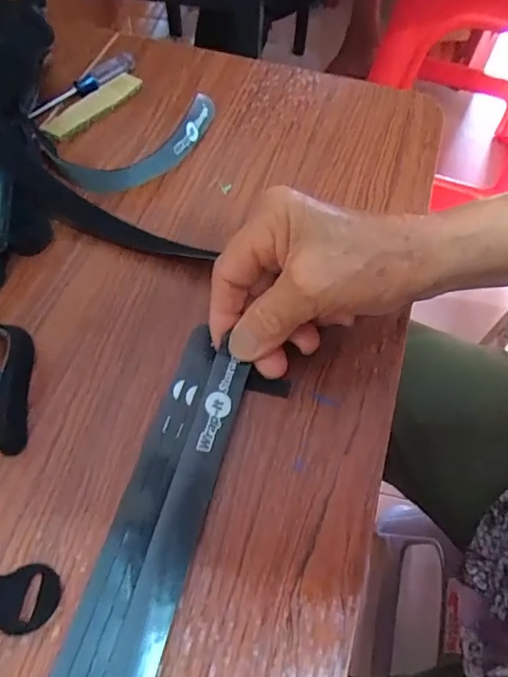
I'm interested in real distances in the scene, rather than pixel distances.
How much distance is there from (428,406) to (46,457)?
278mm

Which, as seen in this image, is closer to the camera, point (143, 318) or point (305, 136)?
point (143, 318)

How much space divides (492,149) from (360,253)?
1.19m

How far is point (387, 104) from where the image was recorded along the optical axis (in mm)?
387

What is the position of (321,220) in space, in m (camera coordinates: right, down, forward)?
(0.031, -0.054, 0.224)

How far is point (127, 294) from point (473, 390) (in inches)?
10.61

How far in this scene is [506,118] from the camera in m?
1.13

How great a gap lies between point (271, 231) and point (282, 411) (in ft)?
0.31

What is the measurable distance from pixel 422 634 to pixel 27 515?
848mm

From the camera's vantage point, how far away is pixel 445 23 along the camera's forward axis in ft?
2.40

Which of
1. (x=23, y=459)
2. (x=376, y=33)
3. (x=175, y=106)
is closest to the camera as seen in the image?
(x=23, y=459)

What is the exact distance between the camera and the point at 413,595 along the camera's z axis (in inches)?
35.14

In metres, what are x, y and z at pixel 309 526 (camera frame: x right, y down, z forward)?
(0.026, 0.088, 0.239)

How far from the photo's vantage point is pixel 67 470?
0.803 feet

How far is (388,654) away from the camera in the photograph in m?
0.59

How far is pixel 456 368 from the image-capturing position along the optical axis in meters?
0.39

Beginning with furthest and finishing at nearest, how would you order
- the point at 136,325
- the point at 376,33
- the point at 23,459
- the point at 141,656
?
1. the point at 376,33
2. the point at 136,325
3. the point at 23,459
4. the point at 141,656

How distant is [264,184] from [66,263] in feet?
0.48

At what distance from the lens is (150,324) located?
0.28 meters

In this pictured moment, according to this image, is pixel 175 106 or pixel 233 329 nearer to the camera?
pixel 233 329

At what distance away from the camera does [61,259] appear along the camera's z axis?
0.31 meters

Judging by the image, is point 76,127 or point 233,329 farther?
point 76,127

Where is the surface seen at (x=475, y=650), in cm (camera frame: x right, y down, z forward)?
(13.2, 18.5, 30.6)
